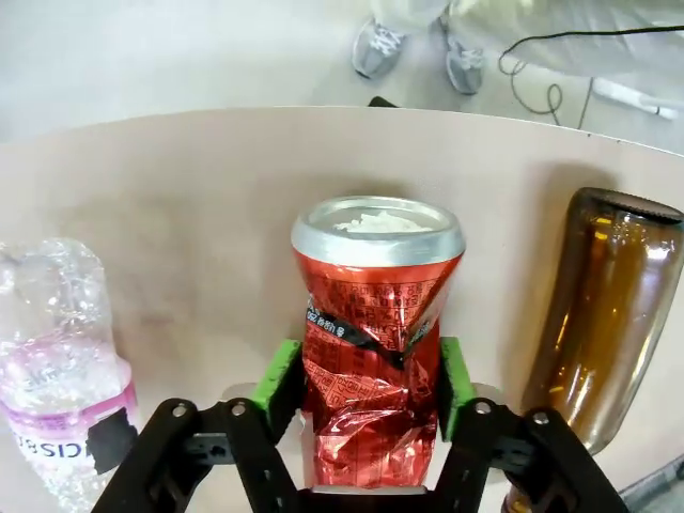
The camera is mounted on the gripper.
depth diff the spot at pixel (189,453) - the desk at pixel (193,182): -3.1 centimeters
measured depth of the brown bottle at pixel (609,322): 11.7 centimeters
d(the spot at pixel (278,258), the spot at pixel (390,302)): 5.4 centimeters
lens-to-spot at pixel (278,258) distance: 13.9 centimeters
